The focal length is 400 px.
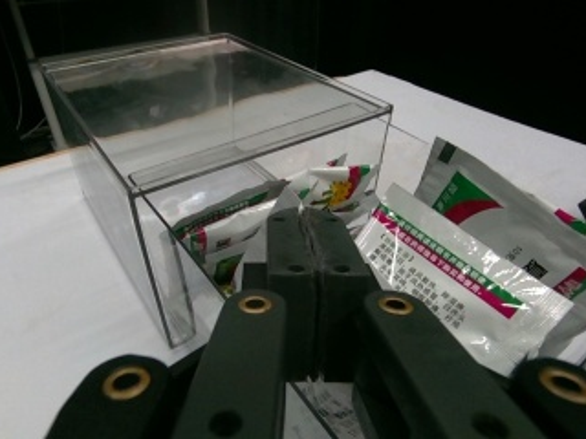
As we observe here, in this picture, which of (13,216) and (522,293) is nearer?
(522,293)

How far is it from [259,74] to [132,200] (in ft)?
0.659

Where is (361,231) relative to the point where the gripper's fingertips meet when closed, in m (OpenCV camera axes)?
(0.026, -0.003, 0.043)

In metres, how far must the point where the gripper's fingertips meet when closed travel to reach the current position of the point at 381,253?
0.053

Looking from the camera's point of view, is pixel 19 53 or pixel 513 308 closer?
pixel 513 308

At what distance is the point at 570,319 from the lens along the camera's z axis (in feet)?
0.530

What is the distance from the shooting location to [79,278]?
26.2 centimetres

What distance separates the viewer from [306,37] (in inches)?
89.55

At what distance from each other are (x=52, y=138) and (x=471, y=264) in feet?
6.327

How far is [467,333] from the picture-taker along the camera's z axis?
14.0cm

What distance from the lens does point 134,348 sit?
22.4cm

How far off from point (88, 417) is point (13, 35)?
6.253 feet

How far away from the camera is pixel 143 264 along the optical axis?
0.593ft

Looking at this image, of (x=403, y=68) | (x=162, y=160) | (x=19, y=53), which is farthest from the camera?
(x=19, y=53)

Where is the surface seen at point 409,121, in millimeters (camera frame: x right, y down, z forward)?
(136, -116, 481)

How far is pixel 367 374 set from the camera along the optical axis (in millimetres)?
75

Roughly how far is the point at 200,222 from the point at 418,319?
0.418ft

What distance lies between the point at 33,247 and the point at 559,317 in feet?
1.035

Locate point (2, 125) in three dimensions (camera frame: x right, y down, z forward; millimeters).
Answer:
(-1009, -328, 1298)

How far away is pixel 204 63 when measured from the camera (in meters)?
0.335

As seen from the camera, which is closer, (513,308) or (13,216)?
(513,308)

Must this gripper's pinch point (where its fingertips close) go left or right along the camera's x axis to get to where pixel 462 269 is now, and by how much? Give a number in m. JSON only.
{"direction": "right", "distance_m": 0.059}

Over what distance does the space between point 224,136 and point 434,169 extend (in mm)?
251

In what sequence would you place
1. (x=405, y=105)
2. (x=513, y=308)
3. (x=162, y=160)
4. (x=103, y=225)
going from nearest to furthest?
(x=513, y=308) < (x=103, y=225) < (x=162, y=160) < (x=405, y=105)

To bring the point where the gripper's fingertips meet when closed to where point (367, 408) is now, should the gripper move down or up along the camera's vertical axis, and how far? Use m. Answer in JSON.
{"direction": "down", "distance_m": 0.027}

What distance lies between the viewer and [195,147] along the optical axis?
14.82 inches

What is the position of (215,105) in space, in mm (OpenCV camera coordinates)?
(-73, -107, 367)
